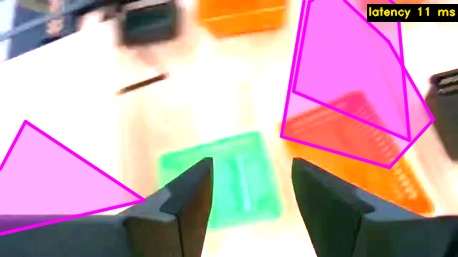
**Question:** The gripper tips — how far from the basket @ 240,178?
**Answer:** The gap between the jaw tips and the basket @ 240,178 is about 22.2 cm.

